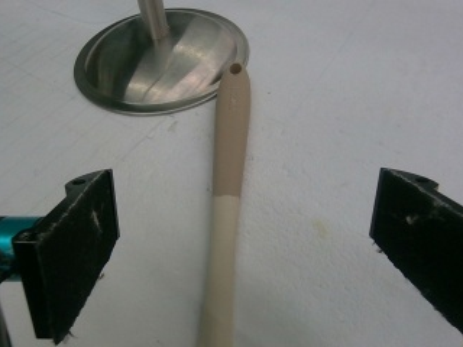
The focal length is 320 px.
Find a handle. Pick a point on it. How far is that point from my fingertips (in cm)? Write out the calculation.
Where the fingertips would meet: pixel (235, 191), depth ≈ 11.2 cm
Handle: pixel (230, 104), depth ≈ 21.2 cm
Forward = object depth − fingertip depth = 21.2 − 11.2 = 10.0 cm
Right of the fingertips ≈ 0.4 cm
Down from the fingertips ≈ -5.2 cm
Total distance = √(forward² + right² + down²) = √(10.0² + 0.4² + (-5.2)²) = 11.3 cm
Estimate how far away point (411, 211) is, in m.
0.079
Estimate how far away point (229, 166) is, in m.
0.187
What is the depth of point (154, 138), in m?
0.214
